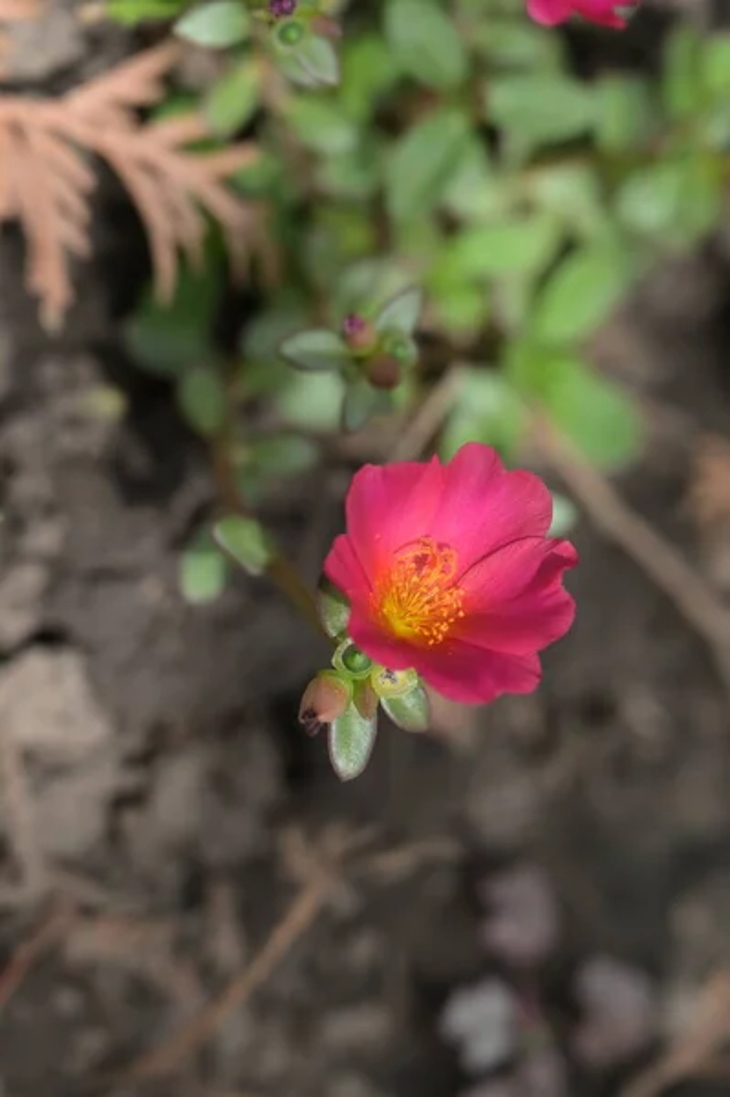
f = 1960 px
<question>Is the dry twig at pixel (x=286, y=935) nearer to the camera than the flower petal at pixel (x=489, y=505), or the other way round?
A) the dry twig B) the flower petal</question>
<answer>B</answer>
<question>open gripper how much for the green leaf at pixel (x=579, y=403)? Report lengths in meters. Round it.</question>
<answer>0.01 meters</answer>
<question>How wide is the pink flower at pixel (x=454, y=573) from the gripper's point of view?
A) 0.02 meters B) 0.03 meters</question>
<answer>B</answer>
<question>Okay, and how long is the dry twig at pixel (x=286, y=935)?
A) 0.12 meters B) 0.44 meters C) 0.06 meters D) 0.23 meters</question>
<answer>C</answer>
